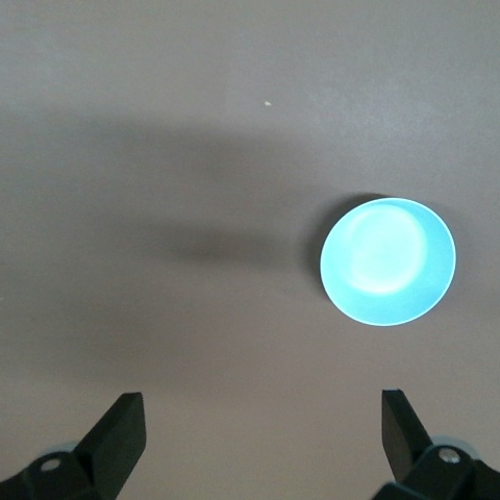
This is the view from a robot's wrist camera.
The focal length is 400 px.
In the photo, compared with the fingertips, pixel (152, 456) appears lower.
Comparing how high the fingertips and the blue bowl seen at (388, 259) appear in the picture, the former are lower.
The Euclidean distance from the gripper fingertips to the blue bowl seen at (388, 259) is 0.25 m.
